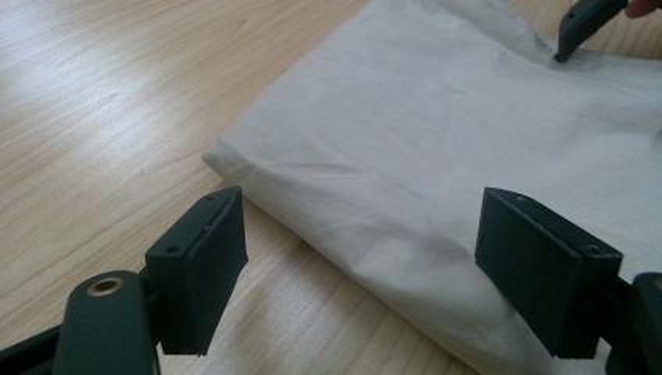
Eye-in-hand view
How far are the spot at pixel 378,22 and the spot at pixel 205,82 from each other, in inches?
approximately 3.9 inches
camera to the spot at pixel 402,133 longer than camera to the spot at pixel 205,82? (yes/no)
no
Range to the spot at pixel 597,175, in inches?
approximately 4.7 inches
How far from the camera would you say the spot at pixel 595,25 is, in inches?
approximately 6.9 inches
From where this photo was taken, how far away is the spot at pixel 378,22, in inches?
approximately 6.5 inches
what is distance of the spot at pixel 46,127 to the camera
Measure in inches.
approximately 6.5 inches
How far away from the viewer does the spot at pixel 580,286 sit, in inches?
approximately 2.4 inches
